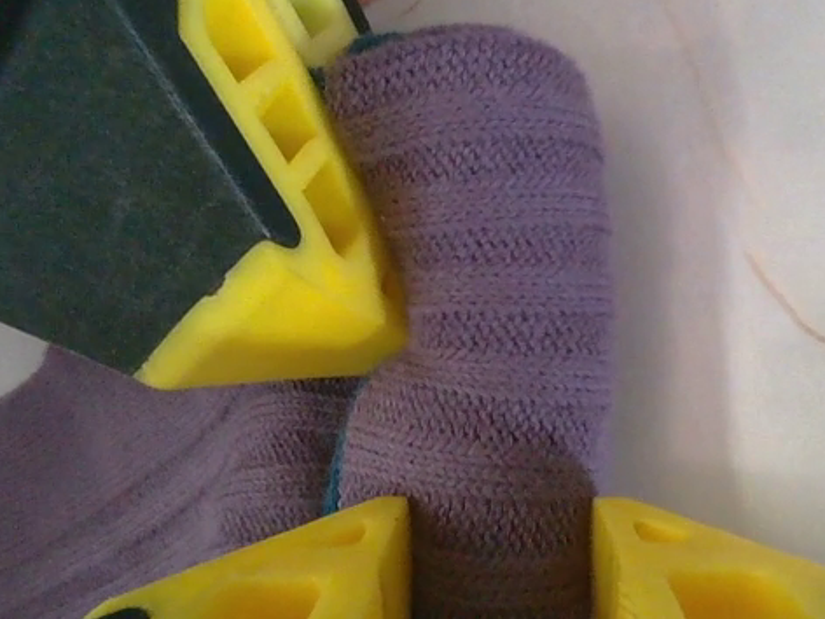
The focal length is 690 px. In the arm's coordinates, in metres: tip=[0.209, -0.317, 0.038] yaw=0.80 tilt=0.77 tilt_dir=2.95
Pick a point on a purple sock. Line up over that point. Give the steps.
Purple sock: pixel (467, 123)
Where the gripper would land: (501, 534)
Error right in the image ≈ 0.003 m
Error up in the image ≈ 0.053 m
Image right, in the arm's axes = (cos(yaw), sin(yaw)) = (cos(0.80), sin(0.80)) = (0.697, 0.717)
Image up, in the arm's axes = (-sin(yaw), cos(yaw)) = (-0.717, 0.697)
Move = error right × image right + error up × image up = 0.003 × (0.697, 0.717) + 0.053 × (-0.717, 0.697) = (-0.036, 0.039) m
Target = tip + move = (0.209, -0.317) + (-0.036, 0.039) = (0.173, -0.278) m
Distance to move = √((-0.036)² + 0.039²) = 0.053 m
Lined up already (within 0.02 m)? 0.053 ≥ 0.02, so no
